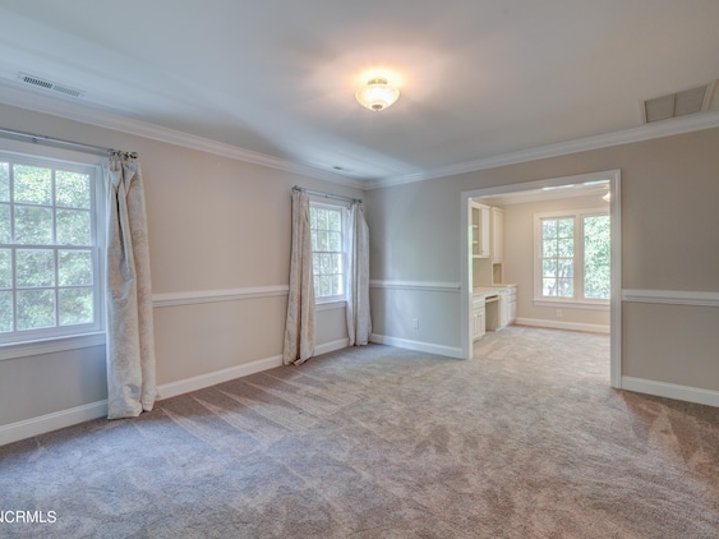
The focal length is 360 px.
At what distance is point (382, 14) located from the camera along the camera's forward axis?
6.01ft

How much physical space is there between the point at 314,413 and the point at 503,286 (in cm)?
514

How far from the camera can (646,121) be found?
333cm

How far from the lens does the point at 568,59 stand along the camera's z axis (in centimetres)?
227

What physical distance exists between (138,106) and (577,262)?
7.15 metres

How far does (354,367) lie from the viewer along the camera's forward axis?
4.39 meters

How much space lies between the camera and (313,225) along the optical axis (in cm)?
502

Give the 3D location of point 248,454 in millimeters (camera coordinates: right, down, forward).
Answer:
(-771, 1279, 2446)

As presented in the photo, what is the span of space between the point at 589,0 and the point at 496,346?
15.0 ft

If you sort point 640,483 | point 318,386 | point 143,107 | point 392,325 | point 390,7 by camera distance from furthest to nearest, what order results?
point 392,325, point 318,386, point 143,107, point 640,483, point 390,7

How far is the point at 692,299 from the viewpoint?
3.32 meters

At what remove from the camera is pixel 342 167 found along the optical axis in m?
4.82

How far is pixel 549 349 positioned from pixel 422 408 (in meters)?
3.06

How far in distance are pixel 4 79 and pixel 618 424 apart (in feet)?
17.1

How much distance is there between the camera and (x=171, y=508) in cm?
190

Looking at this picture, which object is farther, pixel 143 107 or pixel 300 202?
pixel 300 202

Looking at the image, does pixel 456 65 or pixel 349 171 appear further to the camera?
pixel 349 171

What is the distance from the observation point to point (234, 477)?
7.16 feet

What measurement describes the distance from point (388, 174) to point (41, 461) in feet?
15.4

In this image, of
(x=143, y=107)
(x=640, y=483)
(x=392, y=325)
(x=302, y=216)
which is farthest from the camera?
(x=392, y=325)

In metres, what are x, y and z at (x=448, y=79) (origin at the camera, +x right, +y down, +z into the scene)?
(0.62, -1.32, 2.49)

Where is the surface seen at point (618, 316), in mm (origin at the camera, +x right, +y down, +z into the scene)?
(2626, 475, 3677)
